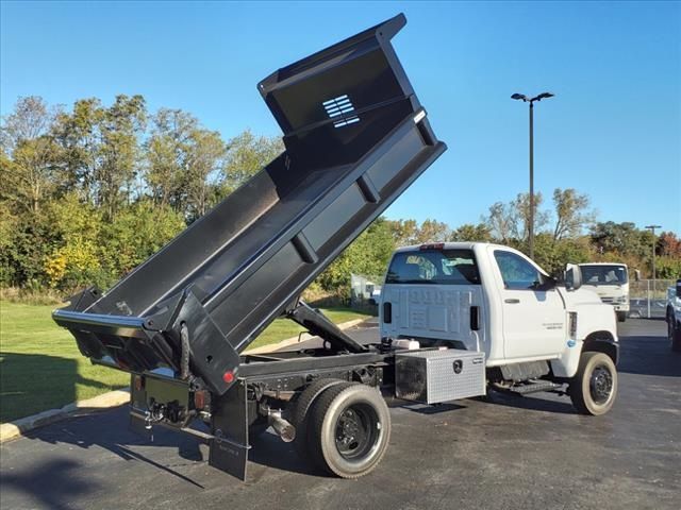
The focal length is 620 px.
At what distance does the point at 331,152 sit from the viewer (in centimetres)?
645

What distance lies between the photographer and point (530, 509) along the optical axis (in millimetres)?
4539

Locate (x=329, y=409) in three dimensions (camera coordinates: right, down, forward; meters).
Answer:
(-0.09, 1.26, 5.02)

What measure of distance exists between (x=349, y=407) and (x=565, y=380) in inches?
142

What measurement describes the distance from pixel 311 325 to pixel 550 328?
122 inches

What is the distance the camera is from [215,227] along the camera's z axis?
5965mm

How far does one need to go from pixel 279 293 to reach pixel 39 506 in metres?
2.48

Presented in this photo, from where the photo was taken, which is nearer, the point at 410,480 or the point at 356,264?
the point at 410,480

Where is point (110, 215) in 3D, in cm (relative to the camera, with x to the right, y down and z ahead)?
(-1647, -285, 4397)

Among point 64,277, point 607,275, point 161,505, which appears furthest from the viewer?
point 64,277

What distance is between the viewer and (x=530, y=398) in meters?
8.72

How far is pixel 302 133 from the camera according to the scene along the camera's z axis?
21.5 feet

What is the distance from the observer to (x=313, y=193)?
591 cm

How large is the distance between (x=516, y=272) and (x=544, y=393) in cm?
275

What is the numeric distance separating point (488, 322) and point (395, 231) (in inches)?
2278

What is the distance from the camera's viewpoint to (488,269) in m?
6.83

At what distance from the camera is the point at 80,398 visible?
327 inches

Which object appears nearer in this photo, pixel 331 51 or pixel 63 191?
pixel 331 51

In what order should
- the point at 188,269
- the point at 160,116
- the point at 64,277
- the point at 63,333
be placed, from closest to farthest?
the point at 188,269
the point at 63,333
the point at 64,277
the point at 160,116

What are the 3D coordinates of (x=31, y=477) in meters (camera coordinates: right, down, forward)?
(-2.77, 1.99, 5.50)

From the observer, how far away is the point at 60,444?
6.54 m

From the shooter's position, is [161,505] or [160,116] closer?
[161,505]

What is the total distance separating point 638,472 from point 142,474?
174 inches
